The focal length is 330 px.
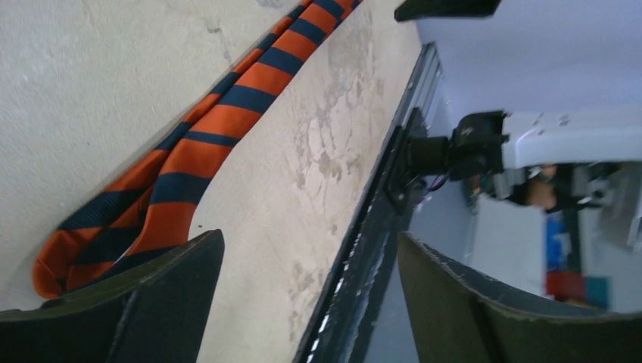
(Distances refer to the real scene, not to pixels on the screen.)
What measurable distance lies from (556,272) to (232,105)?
9.528ft

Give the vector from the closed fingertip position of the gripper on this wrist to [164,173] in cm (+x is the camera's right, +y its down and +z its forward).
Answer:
(-8.6, -3.0, 4.2)

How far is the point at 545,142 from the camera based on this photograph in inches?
15.85

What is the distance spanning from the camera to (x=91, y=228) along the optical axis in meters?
0.174

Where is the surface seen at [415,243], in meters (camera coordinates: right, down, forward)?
(0.034, 0.023, 0.122)

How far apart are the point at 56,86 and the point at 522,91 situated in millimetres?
760

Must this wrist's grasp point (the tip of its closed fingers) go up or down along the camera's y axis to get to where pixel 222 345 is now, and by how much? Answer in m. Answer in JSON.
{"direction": "down", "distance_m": 0.099}

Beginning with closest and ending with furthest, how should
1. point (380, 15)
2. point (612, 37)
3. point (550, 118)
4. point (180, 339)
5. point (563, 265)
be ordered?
point (180, 339), point (550, 118), point (380, 15), point (612, 37), point (563, 265)

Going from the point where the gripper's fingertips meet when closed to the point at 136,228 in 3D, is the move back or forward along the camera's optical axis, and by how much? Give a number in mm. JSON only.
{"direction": "forward", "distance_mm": 42}

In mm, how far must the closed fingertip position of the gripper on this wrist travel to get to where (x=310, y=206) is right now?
190

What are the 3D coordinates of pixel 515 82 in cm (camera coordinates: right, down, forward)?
(39.1, -20.7, 66.7)

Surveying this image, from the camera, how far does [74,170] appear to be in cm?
17.0

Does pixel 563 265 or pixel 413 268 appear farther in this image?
pixel 563 265

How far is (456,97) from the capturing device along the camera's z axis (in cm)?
74.7

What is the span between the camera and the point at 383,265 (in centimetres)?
46.0

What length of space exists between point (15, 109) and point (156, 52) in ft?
0.269

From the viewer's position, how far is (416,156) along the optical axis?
1.677 feet

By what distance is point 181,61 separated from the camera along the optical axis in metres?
0.220

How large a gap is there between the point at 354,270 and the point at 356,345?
0.301 ft

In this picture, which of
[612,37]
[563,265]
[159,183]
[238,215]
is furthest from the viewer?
[563,265]

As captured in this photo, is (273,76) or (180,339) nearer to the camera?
(180,339)

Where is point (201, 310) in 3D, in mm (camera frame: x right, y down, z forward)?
(-46, 48, 121)

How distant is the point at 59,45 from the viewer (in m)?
0.165

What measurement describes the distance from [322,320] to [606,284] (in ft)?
8.648

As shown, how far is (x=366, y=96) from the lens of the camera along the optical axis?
0.441 meters

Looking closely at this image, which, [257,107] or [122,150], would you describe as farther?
[257,107]

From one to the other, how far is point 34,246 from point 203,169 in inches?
3.65
